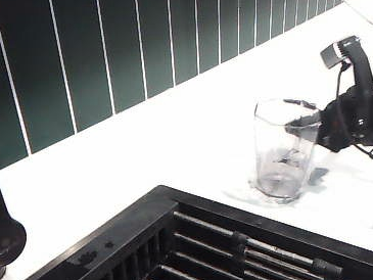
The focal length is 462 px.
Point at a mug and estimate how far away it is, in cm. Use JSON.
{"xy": [282, 150], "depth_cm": 54.2}
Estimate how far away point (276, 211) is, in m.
0.57
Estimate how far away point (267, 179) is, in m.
0.57
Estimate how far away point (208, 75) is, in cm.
87.2
